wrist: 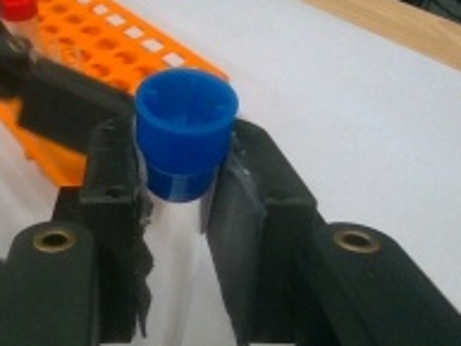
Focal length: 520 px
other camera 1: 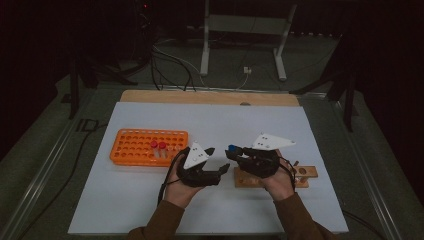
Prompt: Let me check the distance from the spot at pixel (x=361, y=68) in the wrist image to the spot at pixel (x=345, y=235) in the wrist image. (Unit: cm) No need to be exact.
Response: about 37 cm

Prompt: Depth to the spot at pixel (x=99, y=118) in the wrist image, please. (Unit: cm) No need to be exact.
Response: about 15 cm

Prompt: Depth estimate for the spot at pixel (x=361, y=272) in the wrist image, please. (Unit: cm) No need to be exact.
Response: about 7 cm

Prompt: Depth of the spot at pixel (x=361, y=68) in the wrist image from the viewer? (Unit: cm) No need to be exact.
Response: about 43 cm

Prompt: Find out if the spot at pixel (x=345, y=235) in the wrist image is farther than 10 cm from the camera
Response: no

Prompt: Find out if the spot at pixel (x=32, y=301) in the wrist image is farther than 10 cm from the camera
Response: no

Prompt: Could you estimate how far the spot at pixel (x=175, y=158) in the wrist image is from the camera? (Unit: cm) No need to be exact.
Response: about 7 cm

